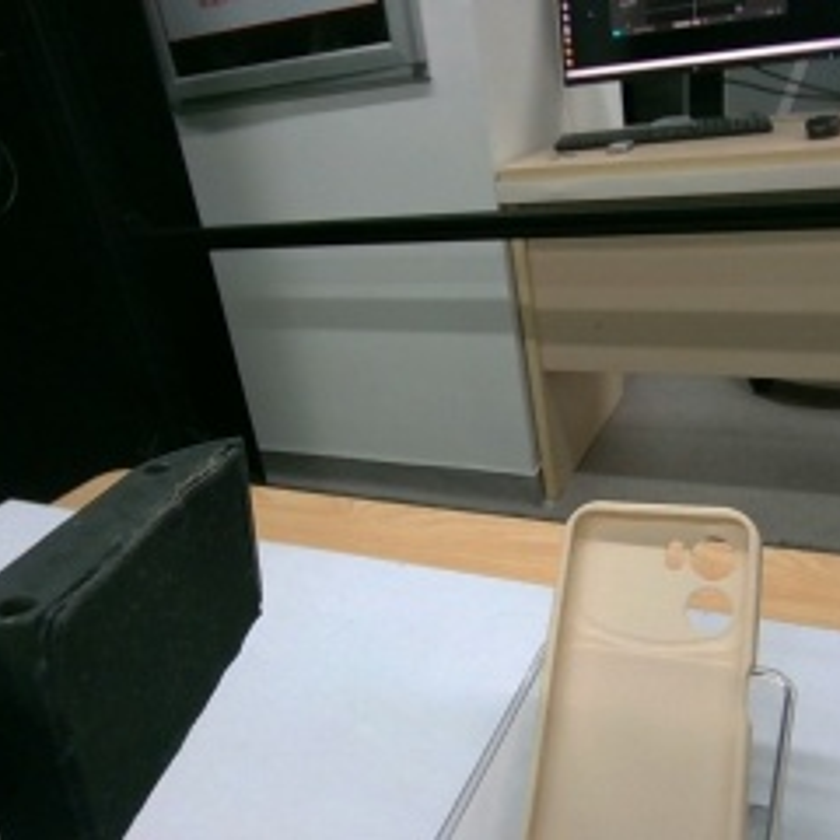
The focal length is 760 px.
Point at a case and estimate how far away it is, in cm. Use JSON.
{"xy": [652, 684], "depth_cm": 29.2}
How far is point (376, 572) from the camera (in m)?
0.501
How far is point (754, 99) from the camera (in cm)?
166.5
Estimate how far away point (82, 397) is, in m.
1.534
